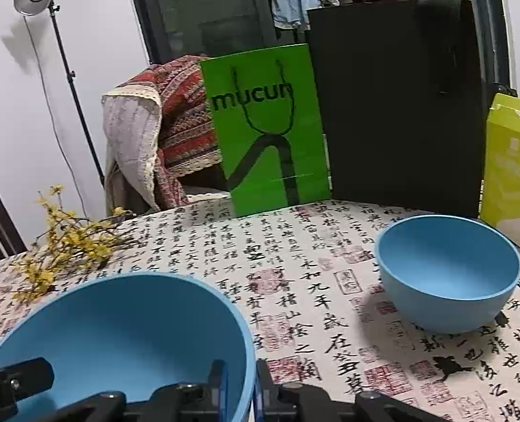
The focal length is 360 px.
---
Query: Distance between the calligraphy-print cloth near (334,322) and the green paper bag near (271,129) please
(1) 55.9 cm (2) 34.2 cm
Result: (2)
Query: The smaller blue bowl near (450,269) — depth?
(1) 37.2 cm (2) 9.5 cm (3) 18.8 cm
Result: (1)
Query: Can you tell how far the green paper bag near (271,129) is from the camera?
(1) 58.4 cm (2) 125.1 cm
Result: (1)
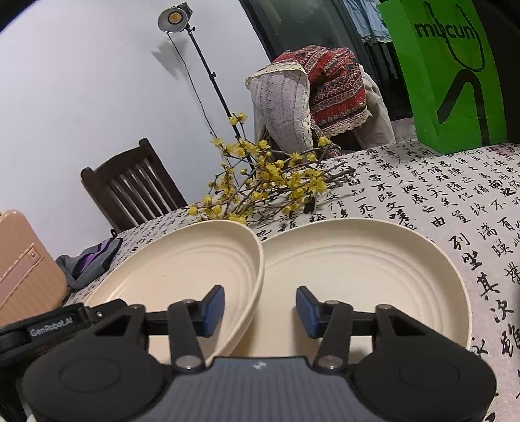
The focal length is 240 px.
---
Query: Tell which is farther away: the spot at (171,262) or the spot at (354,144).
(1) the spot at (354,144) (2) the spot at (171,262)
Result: (1)
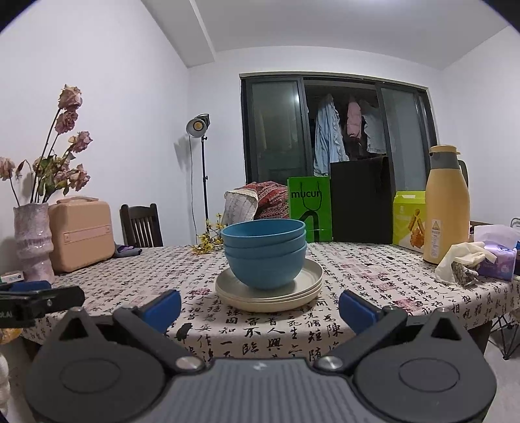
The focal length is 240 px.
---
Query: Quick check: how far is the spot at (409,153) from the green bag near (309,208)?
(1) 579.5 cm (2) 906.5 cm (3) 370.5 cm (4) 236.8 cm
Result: (4)
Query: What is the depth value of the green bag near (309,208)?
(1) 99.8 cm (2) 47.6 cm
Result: (1)
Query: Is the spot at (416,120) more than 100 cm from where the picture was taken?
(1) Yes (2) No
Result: (1)
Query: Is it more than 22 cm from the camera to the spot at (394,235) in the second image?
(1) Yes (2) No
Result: (2)
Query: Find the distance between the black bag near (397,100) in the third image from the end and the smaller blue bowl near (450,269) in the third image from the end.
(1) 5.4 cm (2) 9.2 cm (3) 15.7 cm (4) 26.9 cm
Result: (4)
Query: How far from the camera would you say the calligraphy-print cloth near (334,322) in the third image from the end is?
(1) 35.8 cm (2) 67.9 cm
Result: (1)
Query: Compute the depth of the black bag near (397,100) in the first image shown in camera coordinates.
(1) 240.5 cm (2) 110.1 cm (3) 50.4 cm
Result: (3)
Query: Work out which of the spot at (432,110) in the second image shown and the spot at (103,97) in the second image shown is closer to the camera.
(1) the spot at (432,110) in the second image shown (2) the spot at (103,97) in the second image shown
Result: (1)
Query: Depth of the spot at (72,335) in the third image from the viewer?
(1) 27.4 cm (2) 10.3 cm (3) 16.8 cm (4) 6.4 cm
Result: (4)
